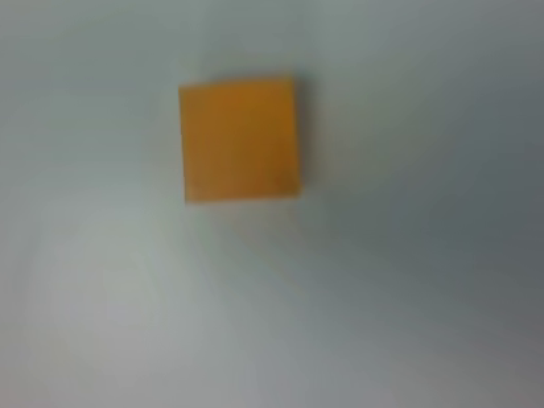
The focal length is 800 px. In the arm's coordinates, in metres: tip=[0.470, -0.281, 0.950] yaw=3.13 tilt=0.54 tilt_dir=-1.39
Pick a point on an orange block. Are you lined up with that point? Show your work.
Orange block: pixel (239, 123)
Going straight down, the gripper lands at: (268, 260)
Offset right in the picture ≈ -0.009 m
Offset up in the picture ≈ 0.048 m
Picture right, in the arm's axes = (cos(yaw), sin(yaw)) = (cos(3.13), sin(3.13)) = (-1.000, 0.012)
Picture up, in the arm's axes = (-sin(yaw), cos(yaw)) = (-0.012, -1.000)
Move = offset right × picture right + offset up × picture up = -0.009 × (-1.000, 0.012) + 0.048 × (-0.012, -1.000) = (0.008, -0.048) m
Target = tip + move = (0.470, -0.281) + (0.008, -0.048) = (0.478, -0.329) m
Distance to move = √(0.008² + (-0.048)²) = 0.049 m
Lined up (within 0.02 m)? 0.049 ≥ 0.02, so no
